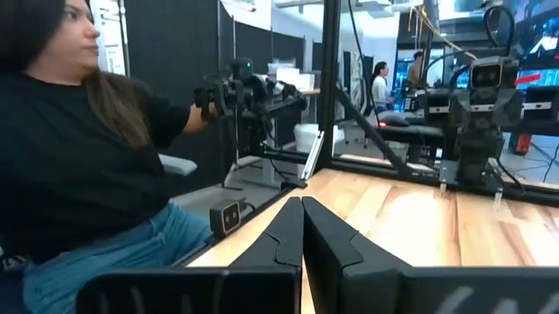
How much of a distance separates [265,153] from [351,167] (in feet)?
0.984

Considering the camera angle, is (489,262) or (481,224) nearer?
(489,262)

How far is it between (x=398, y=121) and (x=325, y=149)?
0.552 meters

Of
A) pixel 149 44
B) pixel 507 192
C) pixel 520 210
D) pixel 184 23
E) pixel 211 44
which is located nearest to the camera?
pixel 520 210

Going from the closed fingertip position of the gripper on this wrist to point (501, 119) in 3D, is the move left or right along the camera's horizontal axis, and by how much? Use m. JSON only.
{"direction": "right", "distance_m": 0.367}

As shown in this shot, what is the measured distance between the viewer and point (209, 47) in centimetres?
234.5

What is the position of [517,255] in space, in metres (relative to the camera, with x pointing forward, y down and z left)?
(0.416, 0.143, -0.357)

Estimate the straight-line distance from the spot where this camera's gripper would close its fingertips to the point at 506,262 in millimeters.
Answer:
449

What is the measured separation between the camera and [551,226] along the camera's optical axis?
1.628ft

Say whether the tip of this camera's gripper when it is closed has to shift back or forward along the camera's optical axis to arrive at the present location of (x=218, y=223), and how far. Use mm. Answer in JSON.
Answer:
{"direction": "forward", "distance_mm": 347}

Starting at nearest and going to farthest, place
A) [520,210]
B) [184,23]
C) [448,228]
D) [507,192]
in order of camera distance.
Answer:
[448,228] → [520,210] → [507,192] → [184,23]

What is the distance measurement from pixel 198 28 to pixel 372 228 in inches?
88.99

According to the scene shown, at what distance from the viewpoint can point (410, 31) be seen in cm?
384.5

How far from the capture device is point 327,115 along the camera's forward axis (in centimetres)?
78.4

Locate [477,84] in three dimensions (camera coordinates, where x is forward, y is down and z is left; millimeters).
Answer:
(505, -134, -361)

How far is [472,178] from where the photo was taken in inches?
25.26

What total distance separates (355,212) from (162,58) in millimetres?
1984

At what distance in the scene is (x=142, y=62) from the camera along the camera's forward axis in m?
1.940

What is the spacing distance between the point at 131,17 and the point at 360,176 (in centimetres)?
190.2

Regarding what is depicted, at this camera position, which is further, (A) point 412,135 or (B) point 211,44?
(B) point 211,44

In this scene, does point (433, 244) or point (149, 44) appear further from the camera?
point (149, 44)

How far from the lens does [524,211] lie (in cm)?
54.6

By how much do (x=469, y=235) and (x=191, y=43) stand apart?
7.424ft

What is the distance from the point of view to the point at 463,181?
2.133 ft

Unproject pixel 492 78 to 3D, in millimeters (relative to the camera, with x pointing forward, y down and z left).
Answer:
(492, -140, -378)

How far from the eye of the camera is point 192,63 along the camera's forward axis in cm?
223.6

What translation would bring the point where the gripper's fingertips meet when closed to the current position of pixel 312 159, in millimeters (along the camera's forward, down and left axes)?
(645, -17, -83)
